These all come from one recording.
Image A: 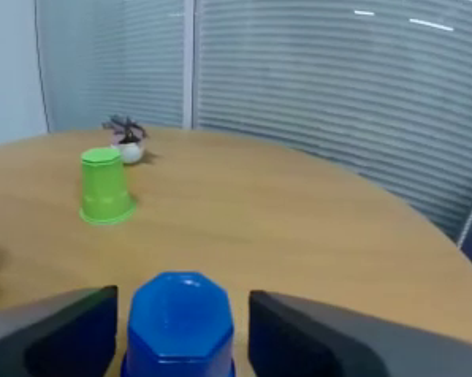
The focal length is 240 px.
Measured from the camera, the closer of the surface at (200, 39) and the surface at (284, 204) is the surface at (284, 204).
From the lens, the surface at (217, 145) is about fifty-eight centimetres away.
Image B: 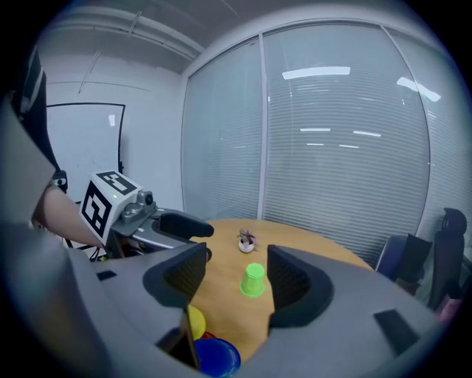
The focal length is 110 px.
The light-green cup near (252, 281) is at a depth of twenty-three centimetres.
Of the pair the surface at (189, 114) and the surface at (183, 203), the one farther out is the surface at (183, 203).
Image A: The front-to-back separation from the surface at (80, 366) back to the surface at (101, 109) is eighty-four centimetres.
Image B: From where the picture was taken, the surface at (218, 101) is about eighty-six centimetres away.
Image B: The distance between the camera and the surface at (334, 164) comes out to forty-eight centimetres.
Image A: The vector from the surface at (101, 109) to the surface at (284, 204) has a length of ninety-two centimetres.
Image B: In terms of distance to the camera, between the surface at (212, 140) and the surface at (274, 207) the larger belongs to the surface at (212, 140).
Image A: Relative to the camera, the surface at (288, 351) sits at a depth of eight centimetres.
